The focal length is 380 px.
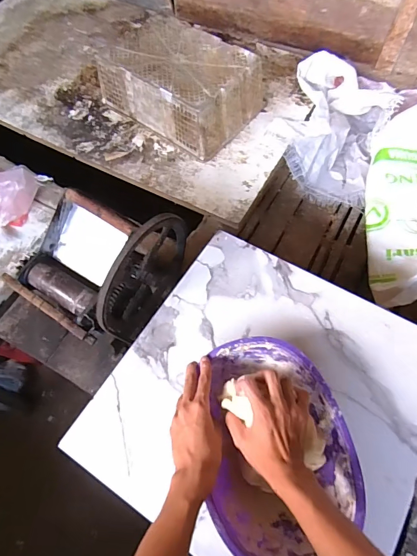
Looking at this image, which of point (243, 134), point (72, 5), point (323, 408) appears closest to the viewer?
point (323, 408)

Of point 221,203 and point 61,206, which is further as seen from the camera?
point 221,203

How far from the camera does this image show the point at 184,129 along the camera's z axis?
116.6cm

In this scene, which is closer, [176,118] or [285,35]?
[176,118]

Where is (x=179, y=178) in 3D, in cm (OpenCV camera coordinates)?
(-9.0, -30.5, 116.5)

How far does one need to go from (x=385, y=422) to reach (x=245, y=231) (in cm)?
81.7

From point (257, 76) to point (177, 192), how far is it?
459 mm

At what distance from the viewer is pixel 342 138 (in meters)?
1.340

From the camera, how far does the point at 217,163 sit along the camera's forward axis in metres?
1.192

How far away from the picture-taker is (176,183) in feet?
3.793

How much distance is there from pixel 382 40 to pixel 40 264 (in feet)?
4.428

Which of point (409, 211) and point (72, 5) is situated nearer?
point (409, 211)

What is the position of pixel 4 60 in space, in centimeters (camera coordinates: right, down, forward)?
(-79.5, -84.6, 148.4)

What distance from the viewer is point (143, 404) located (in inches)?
25.31

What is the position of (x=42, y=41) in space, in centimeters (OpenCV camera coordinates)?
(-66.8, -94.9, 153.3)

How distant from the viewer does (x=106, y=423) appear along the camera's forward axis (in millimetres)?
633

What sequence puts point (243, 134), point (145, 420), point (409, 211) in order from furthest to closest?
point (243, 134) → point (409, 211) → point (145, 420)

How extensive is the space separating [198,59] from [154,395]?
106.8 cm

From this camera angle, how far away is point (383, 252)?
105.0cm

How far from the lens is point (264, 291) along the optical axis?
0.735m

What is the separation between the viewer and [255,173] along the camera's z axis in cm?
115.8

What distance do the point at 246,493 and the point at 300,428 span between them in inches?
5.69

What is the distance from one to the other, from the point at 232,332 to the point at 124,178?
0.697m
